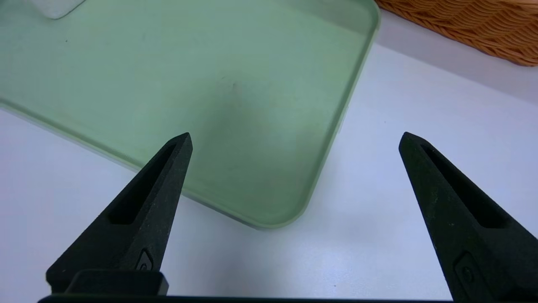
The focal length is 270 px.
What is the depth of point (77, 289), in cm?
5.0
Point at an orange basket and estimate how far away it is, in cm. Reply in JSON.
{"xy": [494, 25], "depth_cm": 25.2}
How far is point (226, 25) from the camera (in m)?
0.291
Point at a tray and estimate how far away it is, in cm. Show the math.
Location: (133, 73)
Opposite edges: (23, 113), (343, 113)
Span in pixels = 343 - 23 = 320 px
Actual span ~ 30.7 cm
Distance from the camera = focal length * actual span / span in pixels = 270 * 30.7 / 320 = 25.9 cm
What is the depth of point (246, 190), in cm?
24.3
